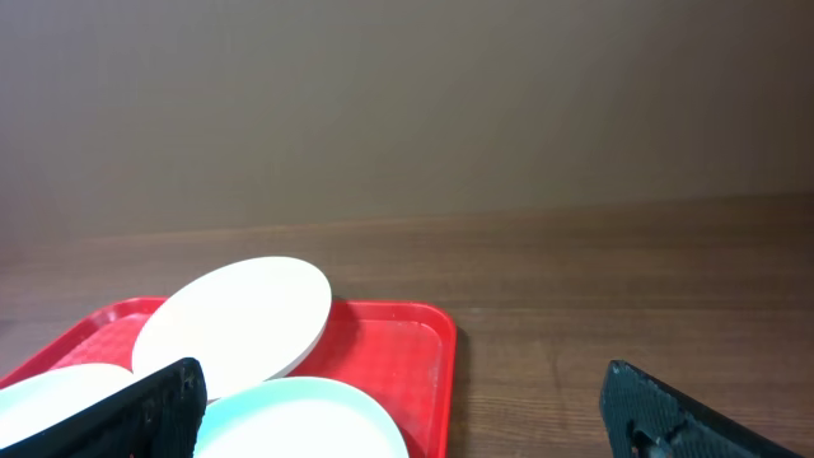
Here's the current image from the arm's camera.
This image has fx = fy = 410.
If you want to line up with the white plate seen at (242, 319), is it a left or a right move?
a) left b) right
a) left

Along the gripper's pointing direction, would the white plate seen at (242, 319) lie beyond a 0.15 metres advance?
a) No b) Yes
b) Yes

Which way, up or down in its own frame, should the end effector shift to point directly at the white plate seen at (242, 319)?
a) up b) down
b) down

